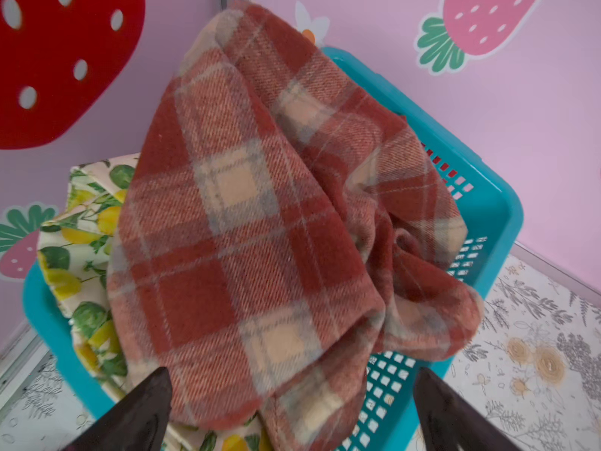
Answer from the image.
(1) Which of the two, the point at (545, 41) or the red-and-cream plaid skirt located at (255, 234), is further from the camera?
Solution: the point at (545, 41)
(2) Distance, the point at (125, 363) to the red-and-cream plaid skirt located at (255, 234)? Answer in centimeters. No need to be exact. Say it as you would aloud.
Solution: twelve centimetres
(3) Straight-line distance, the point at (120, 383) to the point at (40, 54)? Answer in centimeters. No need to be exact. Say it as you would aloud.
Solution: twenty-two centimetres
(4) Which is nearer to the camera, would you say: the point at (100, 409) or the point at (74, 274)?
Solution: the point at (100, 409)
